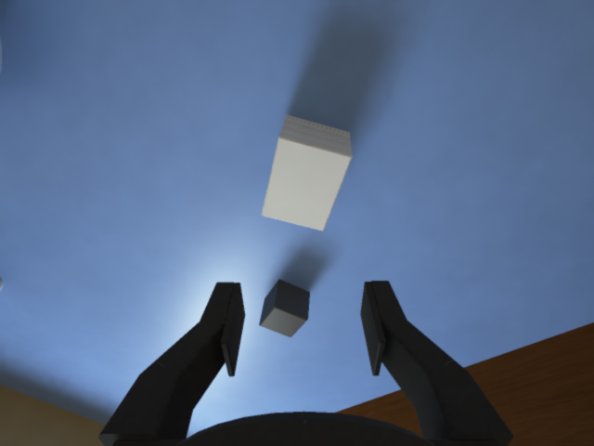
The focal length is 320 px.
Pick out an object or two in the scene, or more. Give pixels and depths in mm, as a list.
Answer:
- box [306, 173]: 202 mm
- block [285, 308]: 297 mm

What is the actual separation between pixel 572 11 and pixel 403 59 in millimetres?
89

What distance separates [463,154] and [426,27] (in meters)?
0.09

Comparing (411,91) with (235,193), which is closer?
(411,91)

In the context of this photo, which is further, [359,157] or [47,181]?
[47,181]

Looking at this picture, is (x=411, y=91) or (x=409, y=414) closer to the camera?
(x=411, y=91)

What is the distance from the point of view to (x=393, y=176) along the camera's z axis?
0.24 m

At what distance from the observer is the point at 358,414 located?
0.78m

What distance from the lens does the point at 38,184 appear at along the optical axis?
277 mm

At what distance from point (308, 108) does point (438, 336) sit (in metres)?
0.29

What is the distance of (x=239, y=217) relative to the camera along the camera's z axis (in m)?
0.28

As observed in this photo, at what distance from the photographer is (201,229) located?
0.957 ft

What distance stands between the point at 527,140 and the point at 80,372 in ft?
2.02

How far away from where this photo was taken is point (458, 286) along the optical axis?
0.31 metres

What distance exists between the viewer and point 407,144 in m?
0.23

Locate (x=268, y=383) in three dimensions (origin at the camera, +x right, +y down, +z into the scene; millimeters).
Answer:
(-40, 225, 451)

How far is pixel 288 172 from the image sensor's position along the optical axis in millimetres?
203

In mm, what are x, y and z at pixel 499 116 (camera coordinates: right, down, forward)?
(133, -70, 210)
